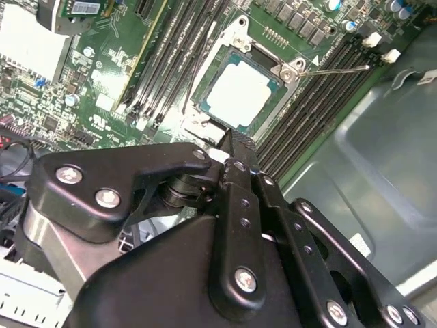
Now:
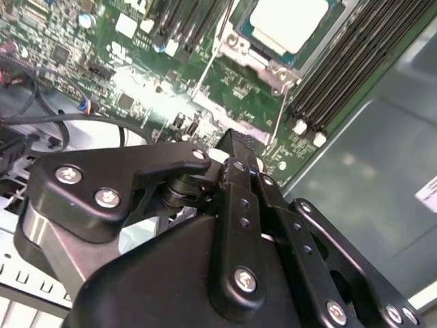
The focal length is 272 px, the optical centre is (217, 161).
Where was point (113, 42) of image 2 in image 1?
[94, 114]
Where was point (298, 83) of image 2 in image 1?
hidden
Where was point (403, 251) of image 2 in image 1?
hidden
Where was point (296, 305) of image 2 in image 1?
on the gripper
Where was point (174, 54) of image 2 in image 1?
[144, 128]
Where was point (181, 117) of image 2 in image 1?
hidden
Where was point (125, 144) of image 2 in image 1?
hidden
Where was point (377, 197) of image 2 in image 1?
hidden
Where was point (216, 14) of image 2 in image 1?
[178, 96]
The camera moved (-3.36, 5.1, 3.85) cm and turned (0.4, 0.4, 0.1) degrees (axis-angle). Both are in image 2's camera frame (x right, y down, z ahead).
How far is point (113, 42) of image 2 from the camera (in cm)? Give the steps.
Match in image 1: (94, 114)
Lens distortion: small
Corrected for the turn = (94, 114) rotated by (-0.4, -0.4, -0.1) degrees = (92, 116)
Shift in y = 116 - 42 = 74 px
Pixels from centre = 116 - 161 = -45 px
Depth = (focal length * move down - pixels from centre * move ahead) / shift = (272 * 5.1 - (-45) * 3.85) / 74 = (1387.2 - (-173.25)) / 74 = 1560.45 / 74 = 21.1 cm
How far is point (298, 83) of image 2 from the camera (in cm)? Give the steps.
Match in image 1: hidden, so can't triangulate
Estimated depth: about 21.5 cm
